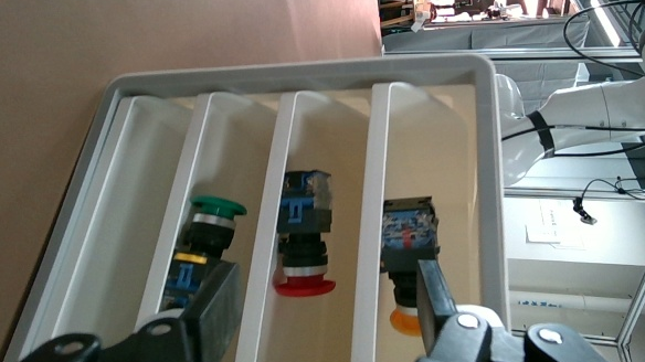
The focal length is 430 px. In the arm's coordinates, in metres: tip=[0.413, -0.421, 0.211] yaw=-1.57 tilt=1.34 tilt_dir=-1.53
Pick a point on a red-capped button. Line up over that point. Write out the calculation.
Red-capped button: pixel (300, 274)
Where the gripper would land: left of the picture
Offset right in the picture ≈ 0.086 m
Offset up in the picture ≈ -0.037 m
Picture right, in the arm's axes = (cos(yaw), sin(yaw)) = (cos(-1.57), sin(-1.57)) = (0.001, -1.000)
Picture up, in the arm's axes = (-sin(yaw), cos(yaw)) = (1.000, 0.001)
Move = offset right × picture right + offset up × picture up = 0.086 × (0.001, -1.000) + (-0.037) × (1.000, 0.001) = (-0.037, -0.086) m
Goal = tip + move = (0.413, -0.421) + (-0.037, -0.086) = (0.376, -0.507) m
Length of the move = √((-0.037)² + (-0.086)²) = 0.094 m
Already lined up (within 0.02 m)? 0.094 ≥ 0.02, so no
